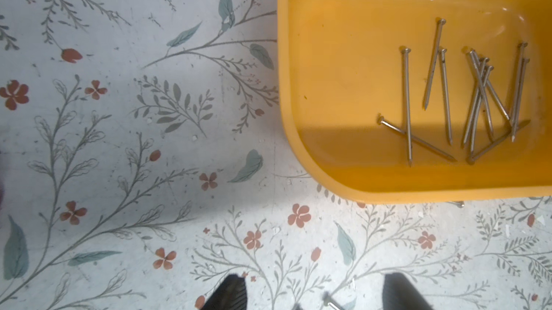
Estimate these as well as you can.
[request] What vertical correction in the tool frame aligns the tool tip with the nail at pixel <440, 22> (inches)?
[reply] 3.2 in up
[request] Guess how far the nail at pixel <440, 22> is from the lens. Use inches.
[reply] about 8.2 in
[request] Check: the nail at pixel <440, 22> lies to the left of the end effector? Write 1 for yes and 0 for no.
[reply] 0
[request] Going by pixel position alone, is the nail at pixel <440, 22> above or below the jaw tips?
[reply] above
